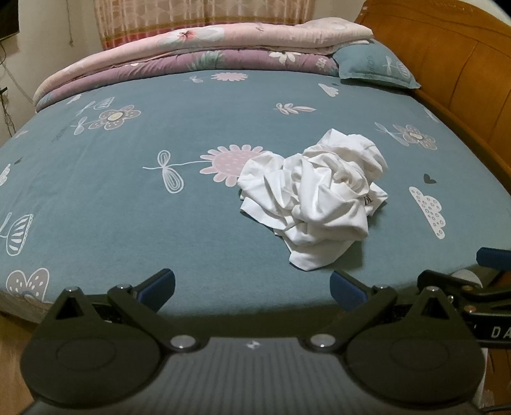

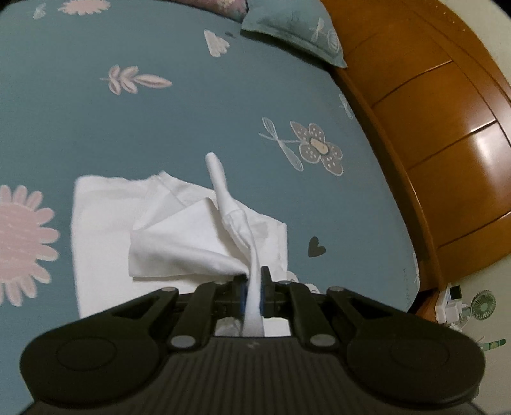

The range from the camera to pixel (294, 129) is 493 mm.
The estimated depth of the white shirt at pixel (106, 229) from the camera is 223 mm.
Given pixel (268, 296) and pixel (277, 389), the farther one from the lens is pixel (268, 296).
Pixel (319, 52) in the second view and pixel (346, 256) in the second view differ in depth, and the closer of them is pixel (346, 256) in the second view.
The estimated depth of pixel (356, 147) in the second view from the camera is 645 mm.
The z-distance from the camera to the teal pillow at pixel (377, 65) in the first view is 867 mm.
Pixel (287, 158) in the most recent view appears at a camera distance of 437 mm.
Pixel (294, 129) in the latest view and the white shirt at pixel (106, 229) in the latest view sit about 421 mm from each other.
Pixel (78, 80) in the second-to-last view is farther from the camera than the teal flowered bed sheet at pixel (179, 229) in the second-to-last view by 508 mm.
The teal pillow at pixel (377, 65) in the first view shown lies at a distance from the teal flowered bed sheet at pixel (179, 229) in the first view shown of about 1141 mm.
